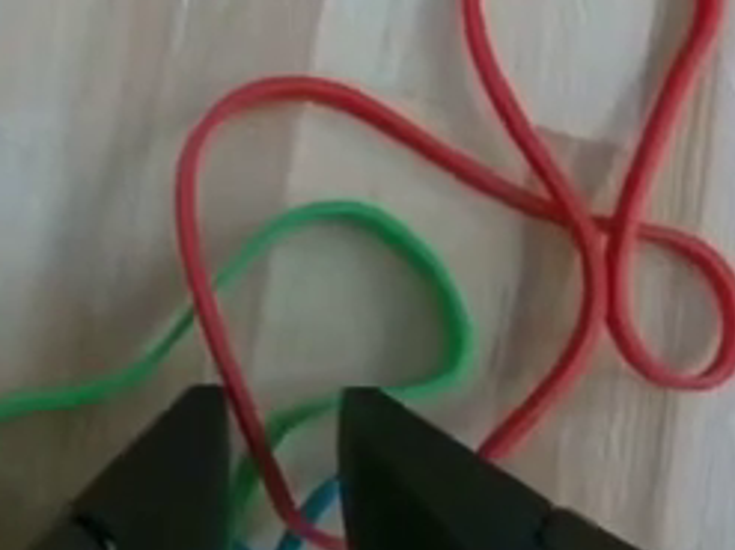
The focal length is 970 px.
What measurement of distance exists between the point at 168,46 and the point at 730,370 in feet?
0.270

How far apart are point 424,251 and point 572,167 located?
0.93 inches

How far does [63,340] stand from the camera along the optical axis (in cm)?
11.0

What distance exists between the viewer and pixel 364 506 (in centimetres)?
9.6

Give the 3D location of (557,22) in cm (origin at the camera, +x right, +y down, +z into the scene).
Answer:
(2.4, -3.3, 13.1)

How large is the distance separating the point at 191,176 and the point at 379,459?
44 millimetres

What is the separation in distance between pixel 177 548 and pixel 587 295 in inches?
2.94

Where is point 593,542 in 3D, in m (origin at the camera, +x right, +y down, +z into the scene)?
(0.016, 0.020, 0.074)

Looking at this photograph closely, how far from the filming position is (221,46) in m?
0.119

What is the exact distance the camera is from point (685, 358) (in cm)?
13.2

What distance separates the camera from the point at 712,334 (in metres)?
0.134

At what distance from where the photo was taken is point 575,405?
0.128m

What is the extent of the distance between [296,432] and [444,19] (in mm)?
56

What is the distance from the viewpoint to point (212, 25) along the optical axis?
11.8cm

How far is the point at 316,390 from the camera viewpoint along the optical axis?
0.118 metres

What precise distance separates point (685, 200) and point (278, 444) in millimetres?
62

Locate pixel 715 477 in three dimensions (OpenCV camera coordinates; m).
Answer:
(0.044, 0.026, 0.132)

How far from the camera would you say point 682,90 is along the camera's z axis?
135mm
